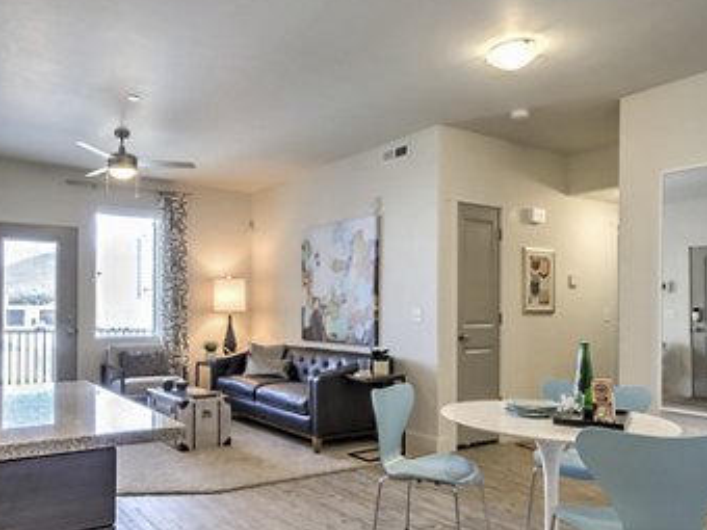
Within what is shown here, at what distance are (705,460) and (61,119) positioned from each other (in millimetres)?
4777

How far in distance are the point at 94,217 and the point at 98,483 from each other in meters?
5.92

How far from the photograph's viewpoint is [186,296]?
7041mm

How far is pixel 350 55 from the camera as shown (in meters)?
3.72

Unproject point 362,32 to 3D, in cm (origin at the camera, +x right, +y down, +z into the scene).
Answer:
(3, -129, 342)

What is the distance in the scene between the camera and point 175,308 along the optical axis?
6.93 m

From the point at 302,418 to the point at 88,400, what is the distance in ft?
11.9

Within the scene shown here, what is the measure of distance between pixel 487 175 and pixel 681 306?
6.65ft

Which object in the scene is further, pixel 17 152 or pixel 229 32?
pixel 17 152

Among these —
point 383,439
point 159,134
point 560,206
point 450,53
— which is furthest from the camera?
point 560,206

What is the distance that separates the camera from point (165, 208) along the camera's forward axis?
697cm

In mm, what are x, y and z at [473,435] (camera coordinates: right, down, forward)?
(1050, 1549, 5427)

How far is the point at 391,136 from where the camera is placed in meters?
5.56

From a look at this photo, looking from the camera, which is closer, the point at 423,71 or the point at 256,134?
the point at 423,71

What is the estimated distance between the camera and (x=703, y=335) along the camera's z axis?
3.64 m

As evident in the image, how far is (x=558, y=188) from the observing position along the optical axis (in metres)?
6.17

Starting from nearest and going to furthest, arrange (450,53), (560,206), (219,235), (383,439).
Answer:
(383,439) < (450,53) < (560,206) < (219,235)

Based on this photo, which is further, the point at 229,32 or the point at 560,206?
the point at 560,206

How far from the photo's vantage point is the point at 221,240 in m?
7.48

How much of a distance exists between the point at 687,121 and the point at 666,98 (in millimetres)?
229

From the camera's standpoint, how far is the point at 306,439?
5.30 metres

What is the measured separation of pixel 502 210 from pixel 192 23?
11.2 feet

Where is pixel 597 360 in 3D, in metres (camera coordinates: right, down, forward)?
(2.47, 1.01, 6.42)
